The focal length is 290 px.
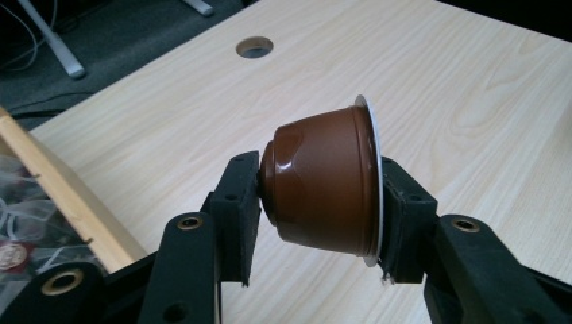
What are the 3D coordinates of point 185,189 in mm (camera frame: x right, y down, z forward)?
(-92, 25, 267)

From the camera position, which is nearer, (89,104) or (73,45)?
(89,104)

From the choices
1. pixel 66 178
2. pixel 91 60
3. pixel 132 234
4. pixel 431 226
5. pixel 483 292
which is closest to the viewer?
pixel 483 292

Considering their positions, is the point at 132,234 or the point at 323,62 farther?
the point at 323,62

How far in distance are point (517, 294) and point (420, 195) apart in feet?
0.101

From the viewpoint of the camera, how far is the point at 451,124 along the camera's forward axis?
29.7cm

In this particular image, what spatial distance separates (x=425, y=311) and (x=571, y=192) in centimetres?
17.4

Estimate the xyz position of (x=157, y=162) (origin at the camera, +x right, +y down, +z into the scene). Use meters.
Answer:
(-0.126, 0.000, 0.286)

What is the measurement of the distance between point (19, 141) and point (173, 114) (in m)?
0.138

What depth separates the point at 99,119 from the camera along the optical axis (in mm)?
327

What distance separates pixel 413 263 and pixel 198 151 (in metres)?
0.248

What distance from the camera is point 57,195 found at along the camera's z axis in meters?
0.181

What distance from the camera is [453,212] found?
0.241 m

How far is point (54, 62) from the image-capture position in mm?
1530

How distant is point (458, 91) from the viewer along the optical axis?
325 mm

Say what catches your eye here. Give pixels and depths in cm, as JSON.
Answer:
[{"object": "brown coffee capsule", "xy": [323, 185], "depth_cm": 8.4}]

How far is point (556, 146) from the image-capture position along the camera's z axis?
27.8cm

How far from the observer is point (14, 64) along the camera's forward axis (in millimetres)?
1542
